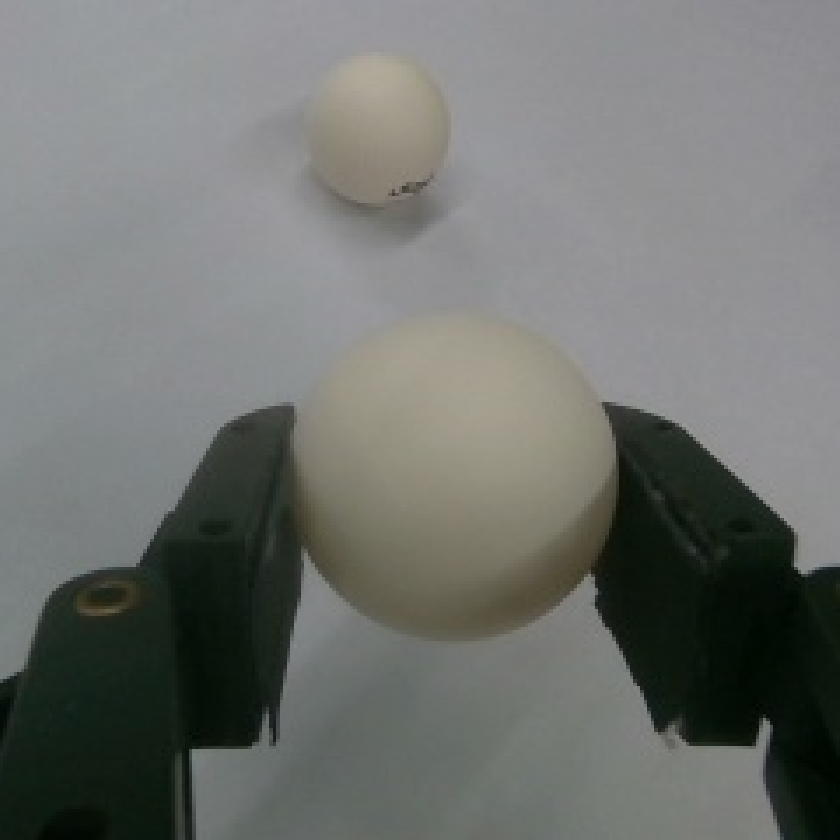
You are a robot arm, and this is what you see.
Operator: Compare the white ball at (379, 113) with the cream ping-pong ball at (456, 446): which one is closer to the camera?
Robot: the cream ping-pong ball
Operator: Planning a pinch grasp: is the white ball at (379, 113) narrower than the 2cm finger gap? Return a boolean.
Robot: false
